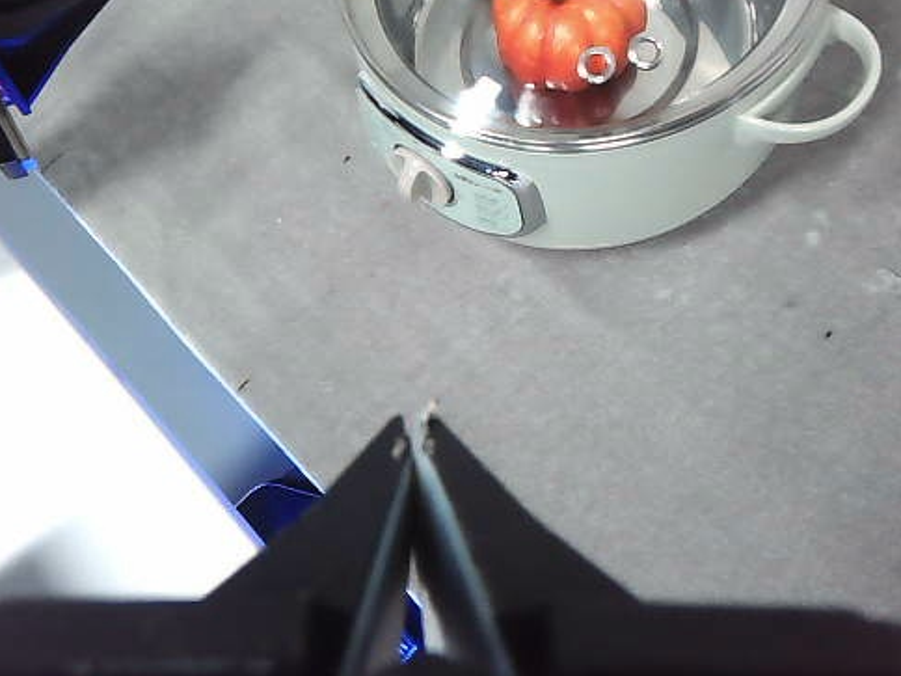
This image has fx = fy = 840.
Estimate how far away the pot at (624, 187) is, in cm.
38.3
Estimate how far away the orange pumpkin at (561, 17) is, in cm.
43.7
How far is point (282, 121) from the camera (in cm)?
56.1
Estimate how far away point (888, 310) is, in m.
0.448
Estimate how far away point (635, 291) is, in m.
0.477
